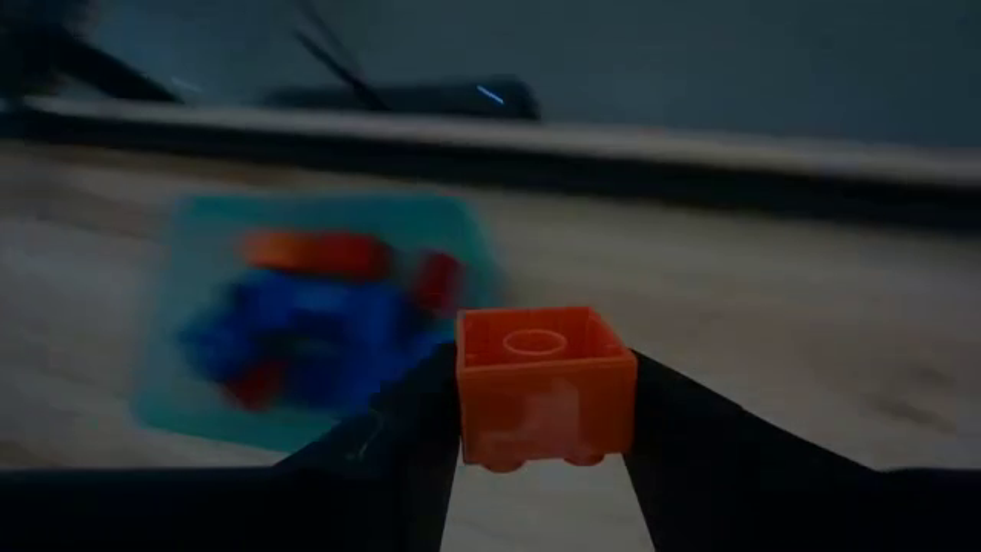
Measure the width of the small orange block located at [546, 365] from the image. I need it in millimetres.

30 mm

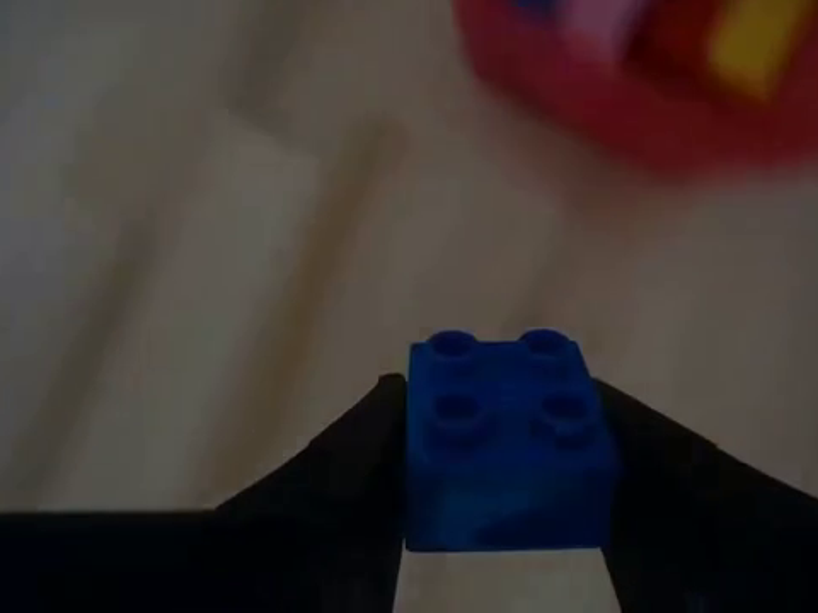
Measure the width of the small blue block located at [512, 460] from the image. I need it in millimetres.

32 mm

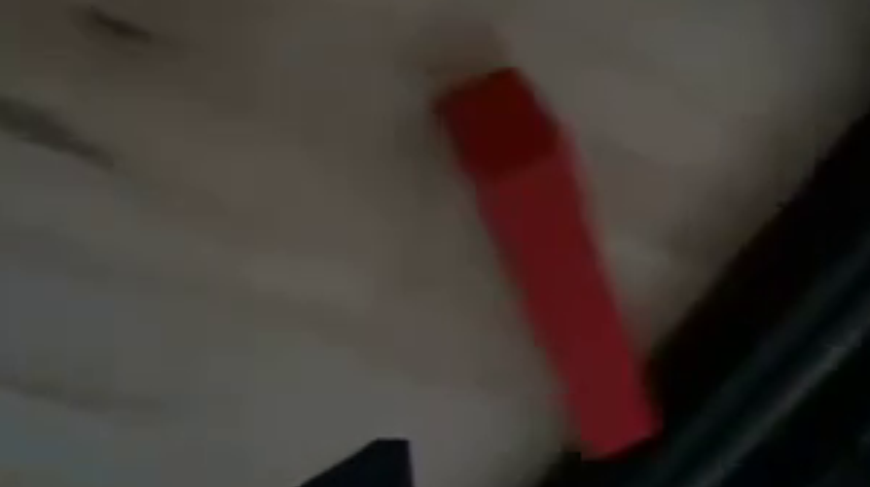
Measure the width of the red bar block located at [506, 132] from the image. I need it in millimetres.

14 mm

